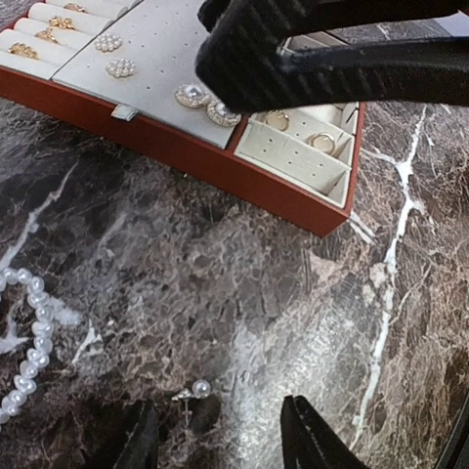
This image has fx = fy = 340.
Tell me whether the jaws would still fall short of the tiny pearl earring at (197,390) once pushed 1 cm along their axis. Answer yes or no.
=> Yes.
